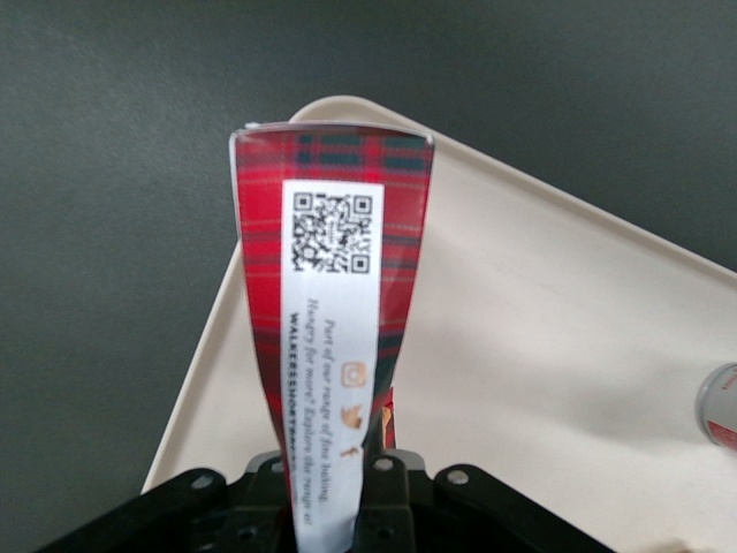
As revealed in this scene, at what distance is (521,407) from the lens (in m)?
0.248

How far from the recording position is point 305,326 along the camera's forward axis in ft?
0.238

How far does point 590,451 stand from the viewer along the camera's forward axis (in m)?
0.255

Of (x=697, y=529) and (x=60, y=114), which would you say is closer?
(x=60, y=114)

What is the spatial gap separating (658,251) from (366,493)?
0.230 metres

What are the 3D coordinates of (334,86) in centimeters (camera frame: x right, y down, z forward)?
(-1.9, -9.8, 22.2)

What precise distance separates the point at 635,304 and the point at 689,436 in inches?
3.49

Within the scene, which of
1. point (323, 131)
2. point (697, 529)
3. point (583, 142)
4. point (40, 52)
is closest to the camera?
point (323, 131)

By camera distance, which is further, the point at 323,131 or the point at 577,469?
the point at 577,469

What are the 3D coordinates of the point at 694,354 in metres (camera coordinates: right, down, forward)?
(0.189, 0.042, 0.260)

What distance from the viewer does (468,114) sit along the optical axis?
0.760 feet

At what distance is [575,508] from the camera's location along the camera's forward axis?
25.7 centimetres

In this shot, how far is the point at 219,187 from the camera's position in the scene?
22.0cm

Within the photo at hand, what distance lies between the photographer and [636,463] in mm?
260

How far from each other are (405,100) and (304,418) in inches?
7.55

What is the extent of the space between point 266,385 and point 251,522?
0.106 feet

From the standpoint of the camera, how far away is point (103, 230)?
0.702ft

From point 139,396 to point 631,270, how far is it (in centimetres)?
27.2

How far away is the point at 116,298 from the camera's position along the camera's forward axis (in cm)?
21.7

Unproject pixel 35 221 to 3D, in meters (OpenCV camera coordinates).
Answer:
(-0.159, -0.029, 0.209)

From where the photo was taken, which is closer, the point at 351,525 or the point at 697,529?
the point at 351,525

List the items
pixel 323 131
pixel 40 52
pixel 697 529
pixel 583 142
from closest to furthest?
pixel 323 131 → pixel 40 52 → pixel 583 142 → pixel 697 529

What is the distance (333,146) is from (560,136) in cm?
21.0
